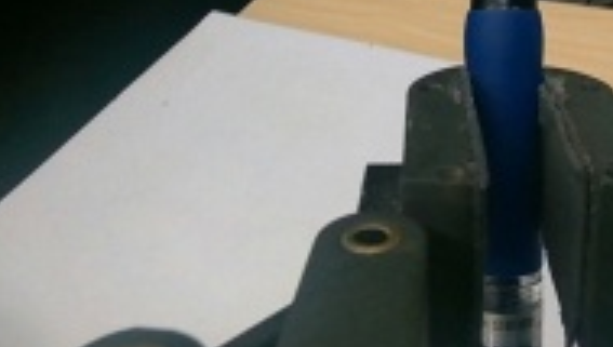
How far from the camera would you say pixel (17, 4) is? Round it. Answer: 113 centimeters
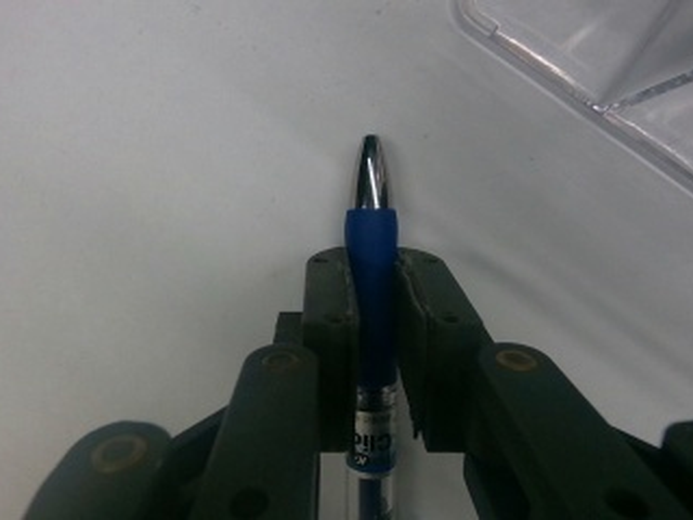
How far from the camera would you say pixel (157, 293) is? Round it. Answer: 11 centimeters
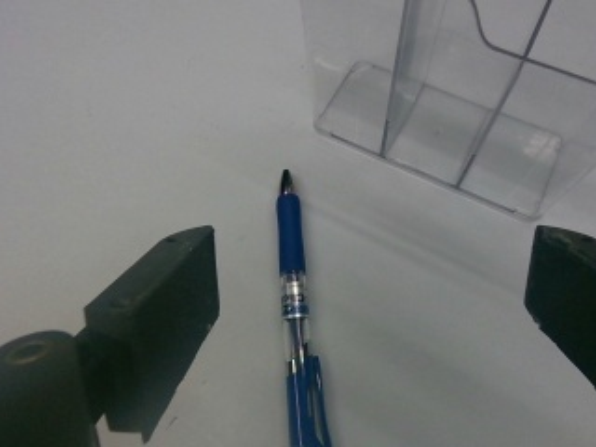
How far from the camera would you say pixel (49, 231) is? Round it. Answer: 21 centimeters
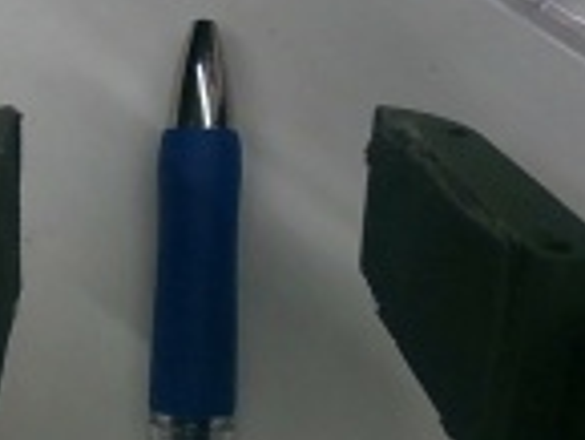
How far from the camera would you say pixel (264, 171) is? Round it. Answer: 13 centimeters
